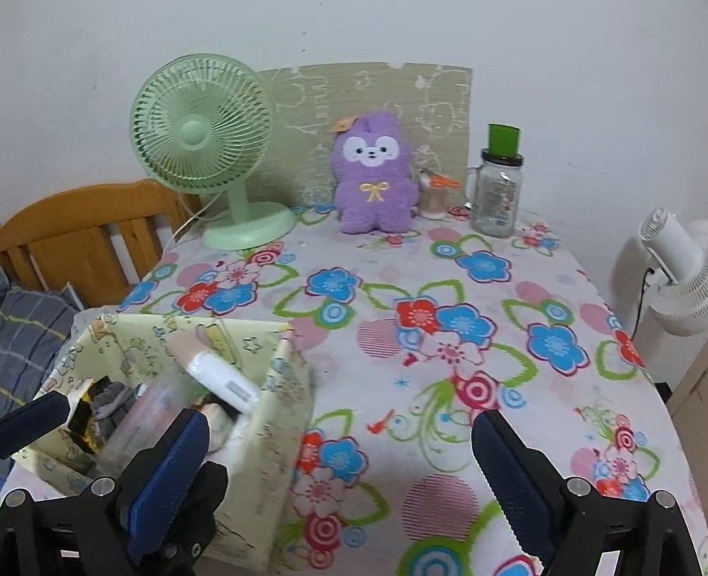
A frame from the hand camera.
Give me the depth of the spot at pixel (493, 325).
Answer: I'd estimate 37.8 centimeters.
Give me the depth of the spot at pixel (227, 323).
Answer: I'd estimate 24.7 centimeters.
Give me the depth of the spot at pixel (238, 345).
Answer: I'd estimate 25.3 centimeters.
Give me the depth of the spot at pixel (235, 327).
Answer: I'd estimate 24.7 centimeters.
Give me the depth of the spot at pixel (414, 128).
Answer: I'd estimate 60.7 centimeters.
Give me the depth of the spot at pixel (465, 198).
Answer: I'd estimate 66.2 centimeters.
